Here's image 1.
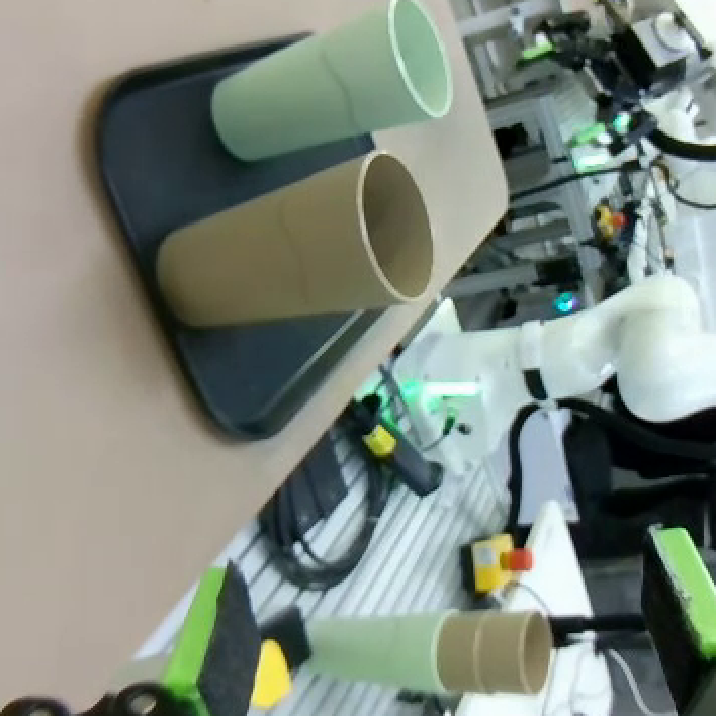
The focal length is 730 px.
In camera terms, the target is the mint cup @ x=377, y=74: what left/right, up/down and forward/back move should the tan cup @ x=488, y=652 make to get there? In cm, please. left by 9.0 / up by 46.6 / back by 22.5
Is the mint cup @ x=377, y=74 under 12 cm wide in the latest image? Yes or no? Yes.
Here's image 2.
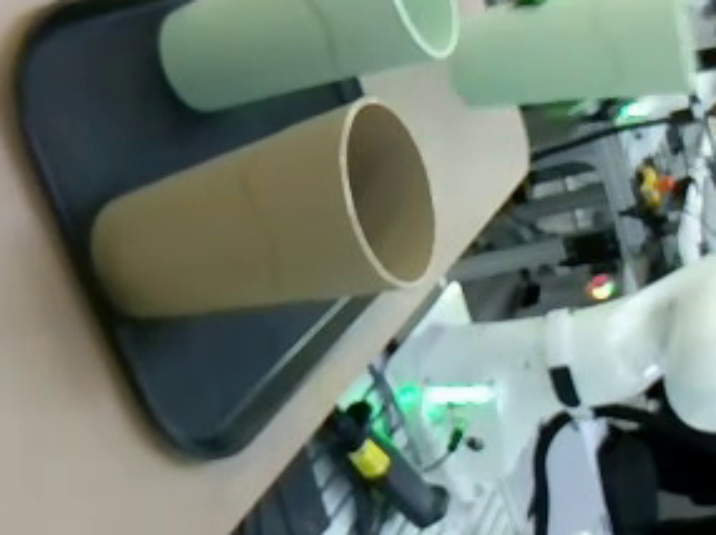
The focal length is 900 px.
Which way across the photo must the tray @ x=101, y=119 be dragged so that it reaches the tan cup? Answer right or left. right
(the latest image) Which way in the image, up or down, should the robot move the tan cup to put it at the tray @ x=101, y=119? up
